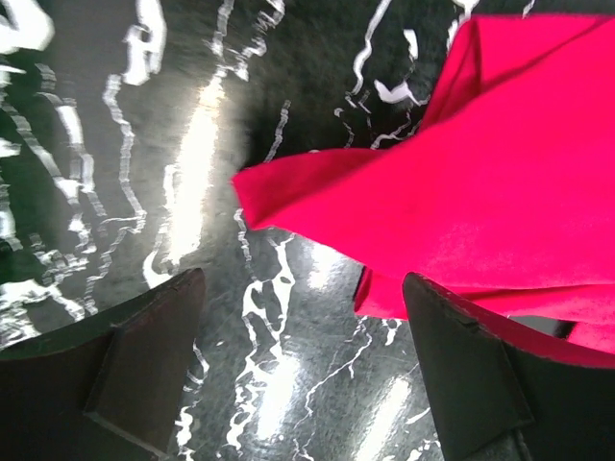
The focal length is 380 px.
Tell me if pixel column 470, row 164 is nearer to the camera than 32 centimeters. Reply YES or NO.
YES.

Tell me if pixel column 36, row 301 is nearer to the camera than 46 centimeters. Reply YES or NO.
YES.

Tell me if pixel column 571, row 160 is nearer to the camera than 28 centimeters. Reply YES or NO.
YES.

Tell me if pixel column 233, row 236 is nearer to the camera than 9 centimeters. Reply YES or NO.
NO.

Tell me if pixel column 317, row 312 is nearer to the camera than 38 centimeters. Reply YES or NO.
YES.

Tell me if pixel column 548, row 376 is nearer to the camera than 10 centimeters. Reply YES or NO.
YES.

